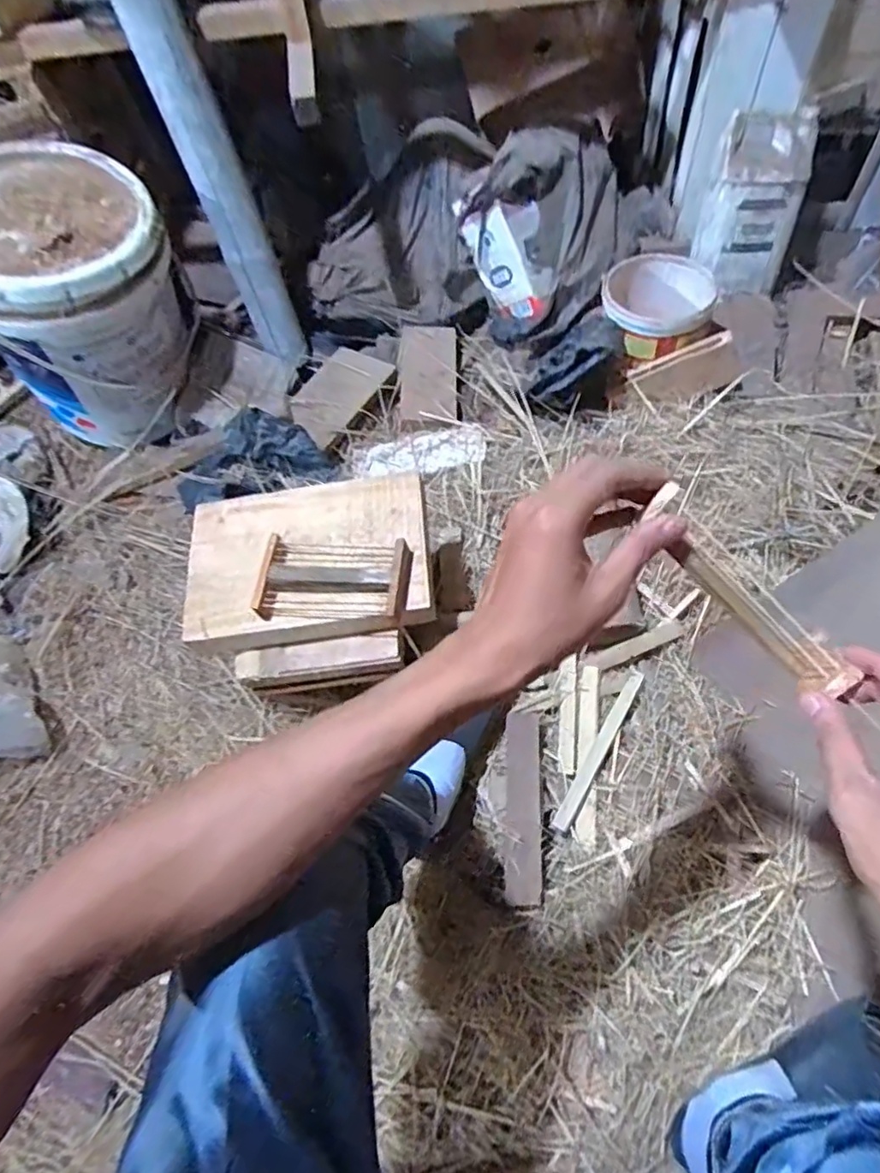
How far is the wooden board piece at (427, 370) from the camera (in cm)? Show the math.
Edges: (421, 326), (423, 425)
True size ≈ 17.9 cm
Size in the image = √((423 − 421)² + (425 − 326)²) = 99 px
Focal length ≈ 640 px
Depth = focal length × true size ÷ size in the image = 640 × 17.9 ÷ 99 = 115.7 cm
